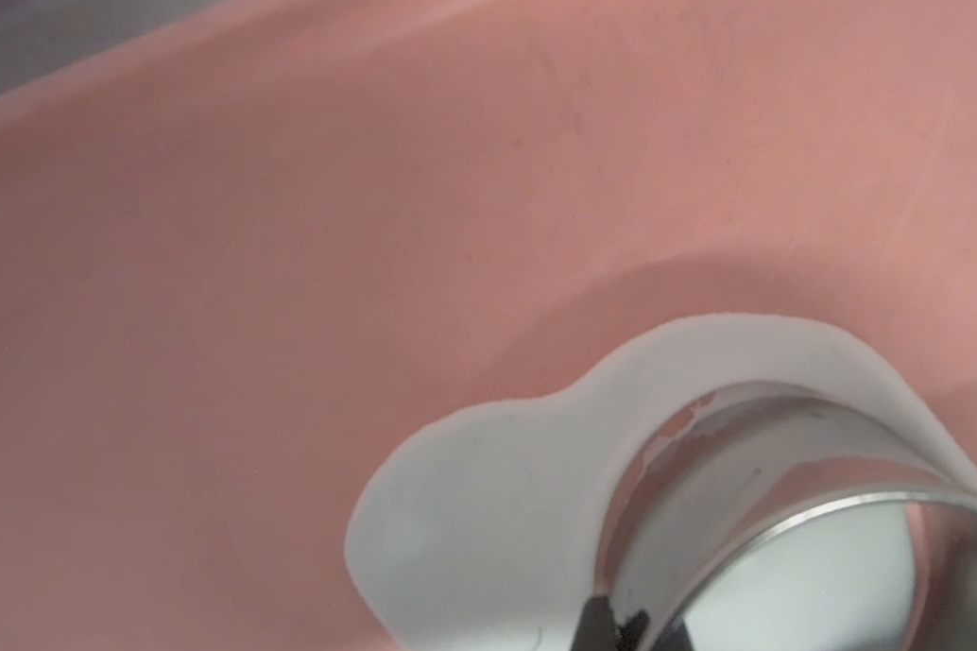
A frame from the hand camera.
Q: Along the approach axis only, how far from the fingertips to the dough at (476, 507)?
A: 0.016 meters
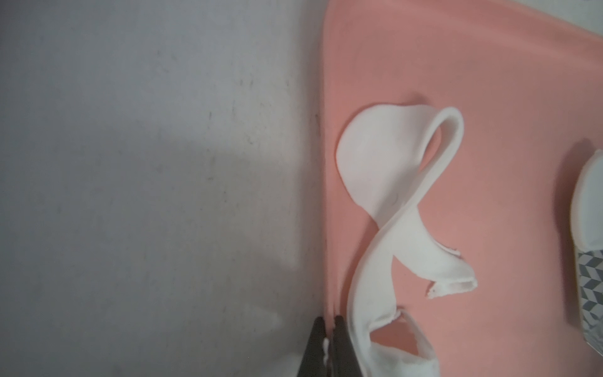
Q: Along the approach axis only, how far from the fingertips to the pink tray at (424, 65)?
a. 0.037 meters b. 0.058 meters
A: b
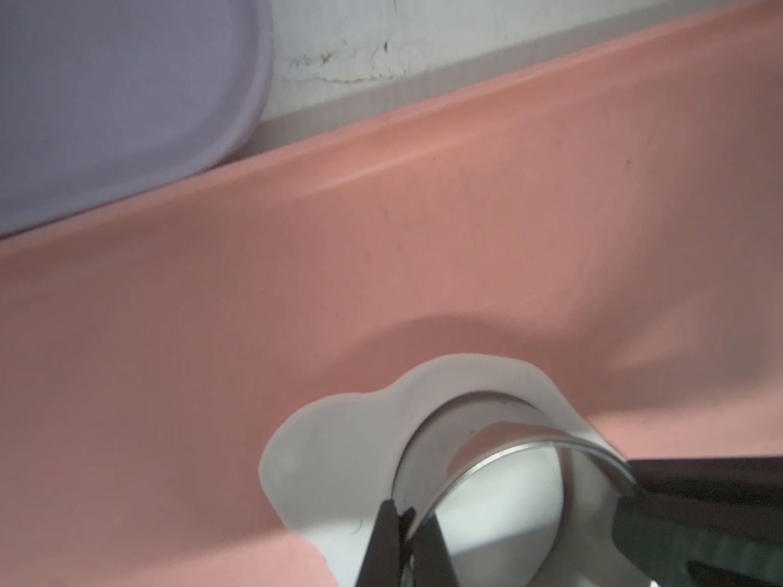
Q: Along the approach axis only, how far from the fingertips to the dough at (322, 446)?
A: 0.020 meters
